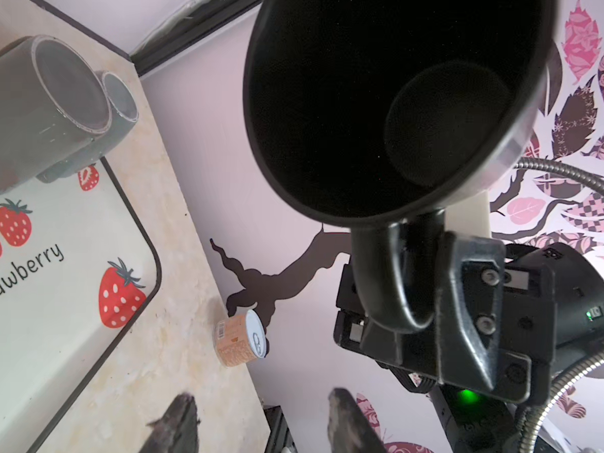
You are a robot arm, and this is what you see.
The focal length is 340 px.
The range from the camera to the small can at column 239, row 340 is 53.9 cm.
Checking the surface at column 595, row 115 against the grey mug at column 9, row 123, the farther from the camera turns out to be the surface at column 595, row 115.
From the viewpoint of this photo, the surface at column 99, row 313 is 33.2 cm away.
Along the camera's viewing axis, the surface at column 517, row 434 is 23.8 cm out.
